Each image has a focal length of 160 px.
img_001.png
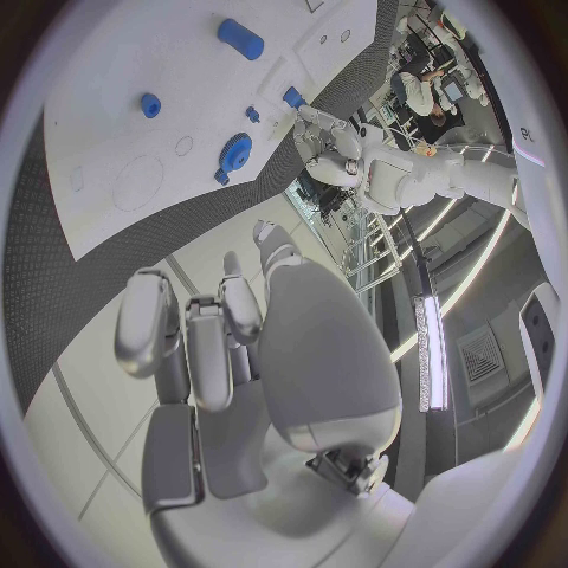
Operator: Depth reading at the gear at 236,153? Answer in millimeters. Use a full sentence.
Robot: Looking through the camera, the gear at 236,153 is about 206 mm away.
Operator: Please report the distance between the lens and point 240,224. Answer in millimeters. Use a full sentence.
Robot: Point 240,224 has a depth from the camera of 1189 mm.
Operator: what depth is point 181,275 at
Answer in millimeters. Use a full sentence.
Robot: Point 181,275 lies at roughly 909 mm from the camera.
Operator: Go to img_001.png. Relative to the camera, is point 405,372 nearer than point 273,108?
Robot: No
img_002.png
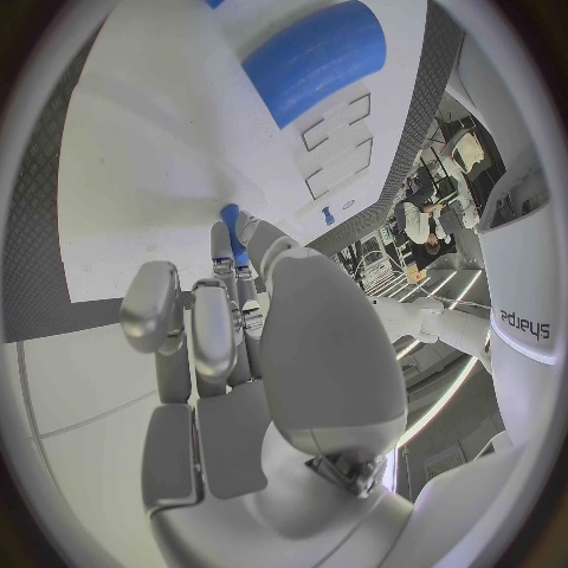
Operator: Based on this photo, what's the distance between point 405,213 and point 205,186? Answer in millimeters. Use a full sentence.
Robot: As the crow flies, point 405,213 to point 205,186 is 2012 mm.
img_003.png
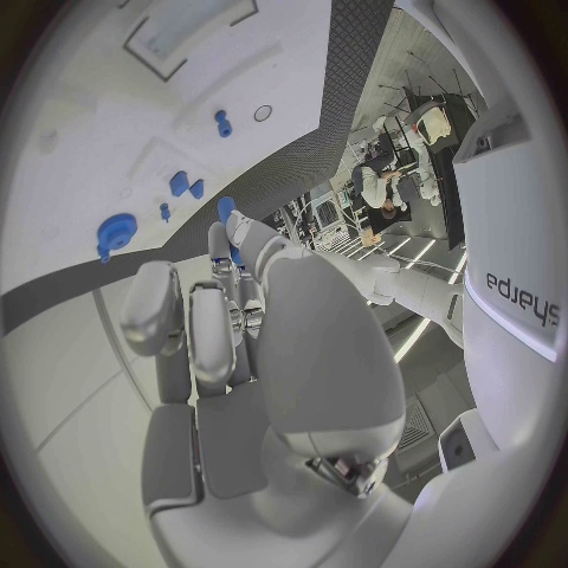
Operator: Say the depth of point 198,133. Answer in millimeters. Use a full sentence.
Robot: Seen from the camera, point 198,133 lies at a depth of 120 mm.
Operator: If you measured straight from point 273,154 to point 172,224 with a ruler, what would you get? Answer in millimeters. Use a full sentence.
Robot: The segment joining point 273,154 and point 172,224 has a length of 215 mm.
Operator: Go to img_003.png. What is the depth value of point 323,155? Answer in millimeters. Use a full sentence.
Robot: Point 323,155 lies at roughly 329 mm from the camera.
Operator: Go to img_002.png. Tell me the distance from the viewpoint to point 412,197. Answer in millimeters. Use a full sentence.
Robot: The camera is separated from point 412,197 by 1270 mm.
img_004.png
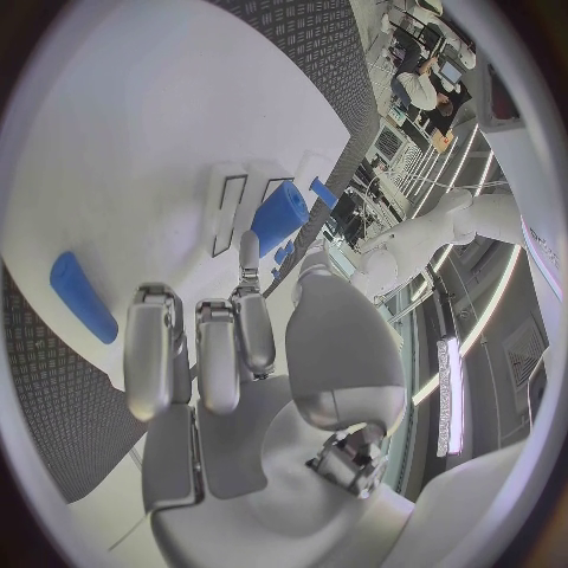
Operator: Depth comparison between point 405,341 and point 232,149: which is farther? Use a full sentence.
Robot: Of point 405,341 and point 232,149, the camera is farther from point 405,341.
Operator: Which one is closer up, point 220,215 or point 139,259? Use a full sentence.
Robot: Of point 139,259 and point 220,215, the one nearer the lens is point 139,259.
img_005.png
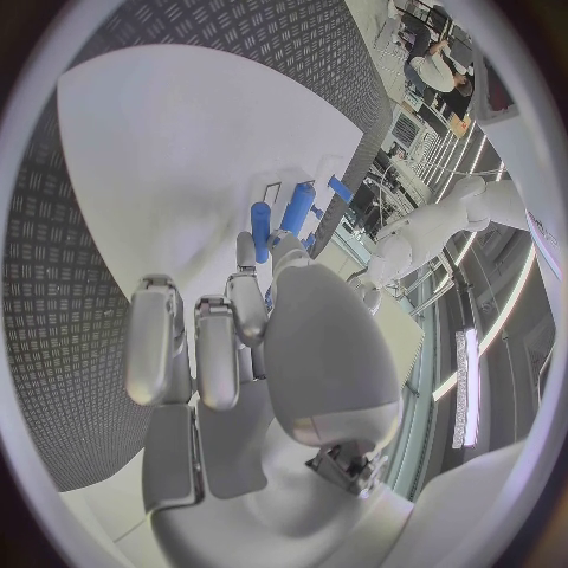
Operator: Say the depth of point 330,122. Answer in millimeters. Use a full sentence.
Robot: The z-distance from the camera to point 330,122 is 146 mm.
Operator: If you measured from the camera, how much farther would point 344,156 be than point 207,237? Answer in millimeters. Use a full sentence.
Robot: Point 344,156 is more remote from the camera than point 207,237 by 118 mm.
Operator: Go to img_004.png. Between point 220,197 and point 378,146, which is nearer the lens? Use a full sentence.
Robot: Between point 220,197 and point 378,146, the nearer to the camera turns out to be point 220,197.
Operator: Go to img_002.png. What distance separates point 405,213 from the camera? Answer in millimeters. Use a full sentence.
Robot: Point 405,213 is at a depth of 1376 mm.
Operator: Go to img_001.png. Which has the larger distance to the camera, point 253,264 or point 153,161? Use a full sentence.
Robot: Given point 253,264 and point 153,161, the farther one from the lens is point 253,264.
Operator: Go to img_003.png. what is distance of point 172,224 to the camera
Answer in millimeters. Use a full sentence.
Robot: The range from the camera to point 172,224 is 259 mm.
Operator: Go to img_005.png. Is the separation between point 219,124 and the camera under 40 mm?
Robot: No
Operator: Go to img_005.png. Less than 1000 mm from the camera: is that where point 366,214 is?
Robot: No
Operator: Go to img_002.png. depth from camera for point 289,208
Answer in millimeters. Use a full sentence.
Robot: The estimated depth of point 289,208 from the camera is 184 mm.
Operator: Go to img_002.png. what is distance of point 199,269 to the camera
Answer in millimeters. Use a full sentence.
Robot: The range from the camera to point 199,269 is 223 mm.
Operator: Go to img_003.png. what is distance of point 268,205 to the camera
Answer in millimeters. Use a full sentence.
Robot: Point 268,205 is at a depth of 486 mm.
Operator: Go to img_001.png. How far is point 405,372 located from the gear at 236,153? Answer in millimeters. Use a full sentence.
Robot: distance from point 405,372 to the gear at 236,153 is roughly 2278 mm
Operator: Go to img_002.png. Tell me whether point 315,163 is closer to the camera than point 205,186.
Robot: No
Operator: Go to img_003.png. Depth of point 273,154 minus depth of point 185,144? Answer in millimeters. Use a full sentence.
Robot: The distance from the camera to point 273,154 minus the distance to point 185,144 comes out to 117 mm.
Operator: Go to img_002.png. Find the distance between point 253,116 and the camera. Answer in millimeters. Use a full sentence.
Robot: The camera is separated from point 253,116 by 76 mm.
